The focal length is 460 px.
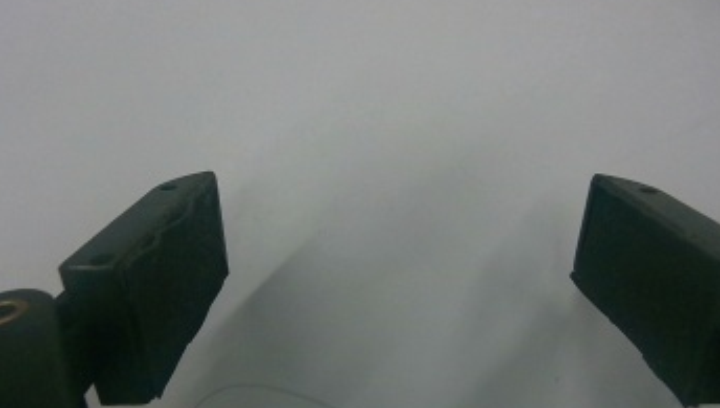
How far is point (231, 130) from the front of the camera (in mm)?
134

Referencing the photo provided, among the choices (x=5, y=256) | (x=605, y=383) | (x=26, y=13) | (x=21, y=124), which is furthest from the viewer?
(x=26, y=13)

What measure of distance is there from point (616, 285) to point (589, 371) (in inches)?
0.99

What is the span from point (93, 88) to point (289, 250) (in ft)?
0.283

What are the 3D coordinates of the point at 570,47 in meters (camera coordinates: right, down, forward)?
(0.068, -0.051, 0.147)

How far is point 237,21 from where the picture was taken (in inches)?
6.21

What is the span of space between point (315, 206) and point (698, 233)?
0.272 ft

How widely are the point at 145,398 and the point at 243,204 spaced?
60 mm

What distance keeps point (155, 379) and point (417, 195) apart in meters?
0.075

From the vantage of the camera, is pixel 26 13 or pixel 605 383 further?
pixel 26 13

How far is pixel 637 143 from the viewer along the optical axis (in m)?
0.127

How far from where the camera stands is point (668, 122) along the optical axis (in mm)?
130

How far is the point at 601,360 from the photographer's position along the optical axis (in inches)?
3.87

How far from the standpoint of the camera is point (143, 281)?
7.0cm

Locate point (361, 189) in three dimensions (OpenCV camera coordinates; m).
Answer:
(0.000, -0.004, 0.123)

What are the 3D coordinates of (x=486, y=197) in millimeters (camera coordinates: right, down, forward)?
(34, -2, 120)

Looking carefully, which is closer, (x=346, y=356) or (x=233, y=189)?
(x=346, y=356)

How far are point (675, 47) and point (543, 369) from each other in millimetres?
117

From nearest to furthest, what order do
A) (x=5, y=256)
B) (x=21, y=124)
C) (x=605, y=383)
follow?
(x=605, y=383) → (x=5, y=256) → (x=21, y=124)

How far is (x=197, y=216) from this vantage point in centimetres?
8.6

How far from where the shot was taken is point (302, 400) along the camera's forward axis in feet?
0.318

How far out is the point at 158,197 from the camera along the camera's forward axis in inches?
3.43

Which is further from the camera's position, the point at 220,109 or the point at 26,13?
the point at 26,13
